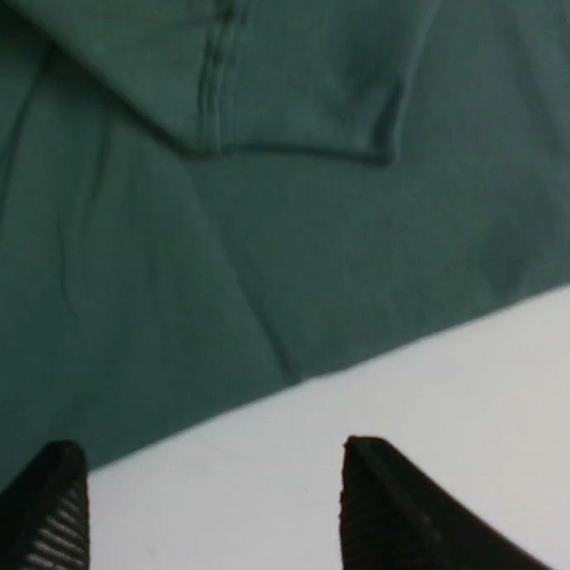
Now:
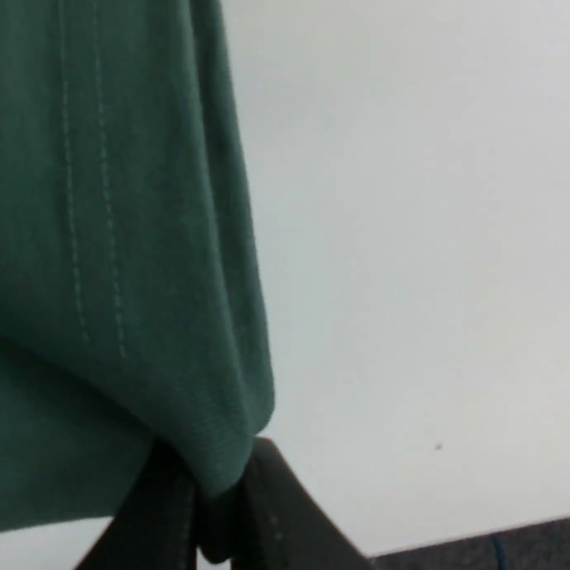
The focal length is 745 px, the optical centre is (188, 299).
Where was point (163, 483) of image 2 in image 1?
on the gripper
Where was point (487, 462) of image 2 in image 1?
out of view
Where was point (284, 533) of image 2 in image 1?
on the gripper
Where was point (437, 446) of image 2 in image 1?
out of view
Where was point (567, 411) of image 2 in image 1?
out of view
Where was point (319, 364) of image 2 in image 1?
out of view
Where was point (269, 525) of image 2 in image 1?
on the gripper
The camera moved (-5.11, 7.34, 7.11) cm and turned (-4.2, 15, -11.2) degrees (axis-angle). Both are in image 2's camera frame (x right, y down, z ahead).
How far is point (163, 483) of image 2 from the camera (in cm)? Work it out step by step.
Same point in image 1: it moves with the camera, so can't triangulate
Estimated depth ≈ 9.8 cm
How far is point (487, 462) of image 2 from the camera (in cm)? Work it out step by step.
Same point in image 1: out of view, so can't triangulate
Estimated depth ≈ 22.3 cm
